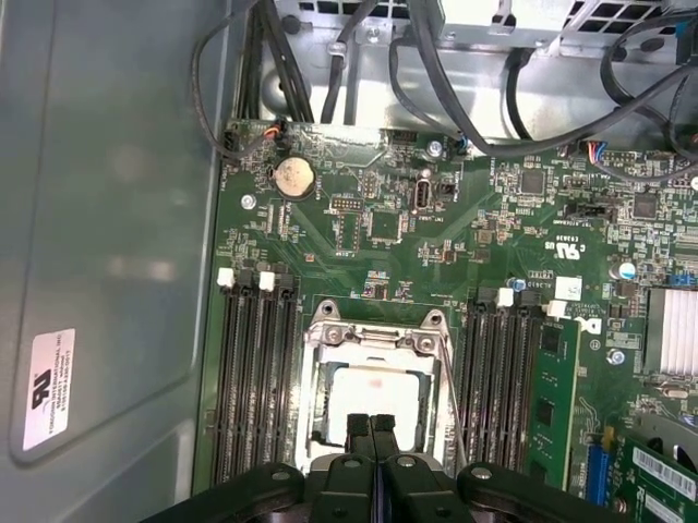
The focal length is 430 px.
Operator: Looking at this photo, what's the depth of the lowered cpu cover at (376, 337) in inches?
Robot: 9
Operator: What's the straight distance from the lowered cpu cover at (376, 337) over to the spot at pixel (635, 129) in inches?
Robot: 7
Operator: Which is more close to camera, the spot at pixel (393, 168) or the spot at pixel (180, 142)?
Robot: spot at pixel (180, 142)
Operator: 20 in: is the spot at pixel (685, 299) farther than that from the camera?
Robot: no
Operator: Looking at this photo, what's the depth of the spot at pixel (635, 129) in inches?
Robot: 9
Operator: Depth estimate for the spot at pixel (287, 171), please. I need it in inches.
Robot: 9
